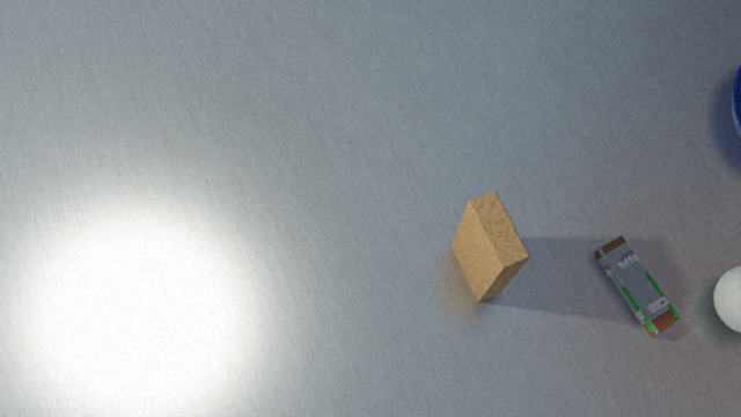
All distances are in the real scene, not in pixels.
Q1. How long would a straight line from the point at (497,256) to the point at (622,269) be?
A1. roughly 166 millimetres

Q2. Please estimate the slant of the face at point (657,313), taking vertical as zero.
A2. roughly 90 degrees

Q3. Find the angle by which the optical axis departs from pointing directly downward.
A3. roughly 17 degrees

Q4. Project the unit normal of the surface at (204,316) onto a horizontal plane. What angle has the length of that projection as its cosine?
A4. roughly 90 degrees

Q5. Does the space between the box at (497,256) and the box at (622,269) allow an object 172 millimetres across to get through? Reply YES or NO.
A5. NO

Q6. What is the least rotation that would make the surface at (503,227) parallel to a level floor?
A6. roughly 0 degrees

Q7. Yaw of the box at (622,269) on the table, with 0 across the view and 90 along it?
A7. roughly 60 degrees

